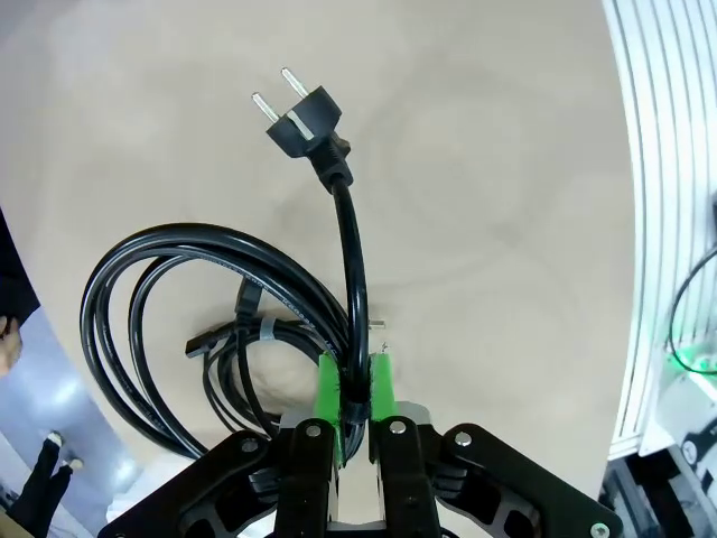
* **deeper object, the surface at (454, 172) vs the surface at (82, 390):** The surface at (82, 390).
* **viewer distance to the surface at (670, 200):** 40 centimetres.
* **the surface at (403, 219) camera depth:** 29 centimetres.
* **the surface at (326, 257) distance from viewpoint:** 31 centimetres.
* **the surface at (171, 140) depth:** 28 centimetres.
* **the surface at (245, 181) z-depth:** 29 centimetres.
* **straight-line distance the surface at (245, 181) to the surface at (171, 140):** 7 centimetres.
